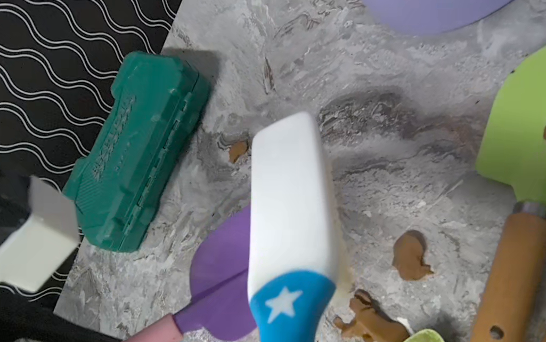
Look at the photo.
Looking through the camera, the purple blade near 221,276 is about 226 mm away.
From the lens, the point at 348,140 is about 314 mm away.
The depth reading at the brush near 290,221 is 130 mm.
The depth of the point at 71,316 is 522 mm.
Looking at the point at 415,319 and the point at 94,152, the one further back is the point at 94,152.
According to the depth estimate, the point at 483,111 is 249 mm from the camera.
